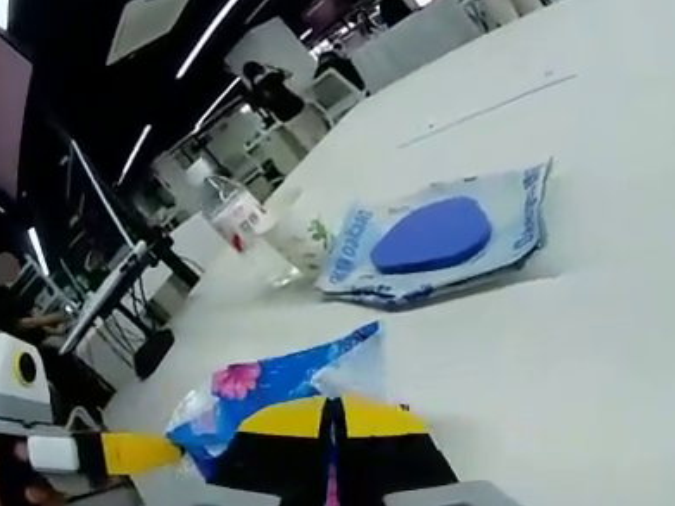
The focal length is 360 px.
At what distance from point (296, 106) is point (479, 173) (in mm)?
3444

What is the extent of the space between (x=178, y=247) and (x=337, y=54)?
2151 mm

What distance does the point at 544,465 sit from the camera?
0.381 ft

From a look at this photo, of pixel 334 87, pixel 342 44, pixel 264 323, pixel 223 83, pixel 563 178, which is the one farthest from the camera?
pixel 223 83

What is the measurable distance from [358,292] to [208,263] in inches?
77.18

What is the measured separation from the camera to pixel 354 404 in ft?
0.335

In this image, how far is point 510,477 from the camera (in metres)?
0.123

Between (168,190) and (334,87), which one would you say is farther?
(168,190)

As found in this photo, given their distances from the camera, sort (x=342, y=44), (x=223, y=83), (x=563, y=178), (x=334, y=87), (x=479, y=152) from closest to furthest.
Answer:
(x=563, y=178) → (x=479, y=152) → (x=334, y=87) → (x=342, y=44) → (x=223, y=83)

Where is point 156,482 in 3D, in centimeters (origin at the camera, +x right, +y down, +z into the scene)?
(-17.7, 23.1, 27.5)

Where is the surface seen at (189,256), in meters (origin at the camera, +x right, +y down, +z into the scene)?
(-0.879, 0.026, 2.033)

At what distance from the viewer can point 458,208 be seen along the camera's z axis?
11.32 inches

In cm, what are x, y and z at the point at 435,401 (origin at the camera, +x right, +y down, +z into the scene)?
(5.4, 8.2, 18.4)

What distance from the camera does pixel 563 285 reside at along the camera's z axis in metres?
0.178

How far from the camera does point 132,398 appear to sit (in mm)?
495

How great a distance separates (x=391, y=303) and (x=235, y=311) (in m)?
0.272

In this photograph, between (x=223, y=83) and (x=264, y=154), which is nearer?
(x=264, y=154)

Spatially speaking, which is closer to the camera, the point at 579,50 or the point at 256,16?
the point at 579,50

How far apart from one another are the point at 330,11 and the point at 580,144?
355.7cm

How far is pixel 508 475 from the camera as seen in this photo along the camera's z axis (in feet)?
0.407

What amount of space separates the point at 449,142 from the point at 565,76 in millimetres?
181

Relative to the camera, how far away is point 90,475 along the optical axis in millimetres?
136

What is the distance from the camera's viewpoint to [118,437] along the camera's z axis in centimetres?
15.0
